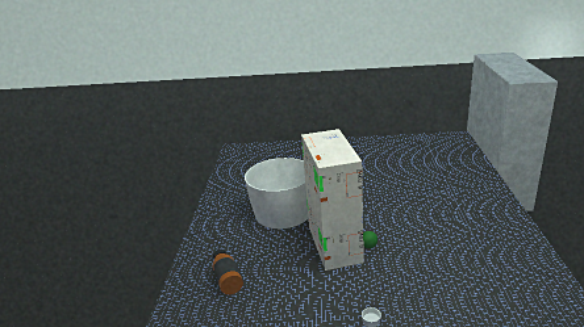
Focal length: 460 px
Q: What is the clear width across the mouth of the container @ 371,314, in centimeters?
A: 3.3 cm.
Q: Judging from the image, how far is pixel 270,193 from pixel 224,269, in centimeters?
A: 21.7 cm.
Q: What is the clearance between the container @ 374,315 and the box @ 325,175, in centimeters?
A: 14.4 cm.
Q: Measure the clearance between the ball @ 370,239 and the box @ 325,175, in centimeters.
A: 1.0 cm.
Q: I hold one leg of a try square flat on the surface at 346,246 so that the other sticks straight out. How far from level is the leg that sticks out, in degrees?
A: 0 degrees.
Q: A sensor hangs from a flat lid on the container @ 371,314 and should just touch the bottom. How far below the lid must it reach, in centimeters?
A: 1.2 cm.
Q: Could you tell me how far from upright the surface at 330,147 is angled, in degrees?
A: 90 degrees.
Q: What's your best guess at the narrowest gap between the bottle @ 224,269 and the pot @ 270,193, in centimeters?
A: 14.3 cm.
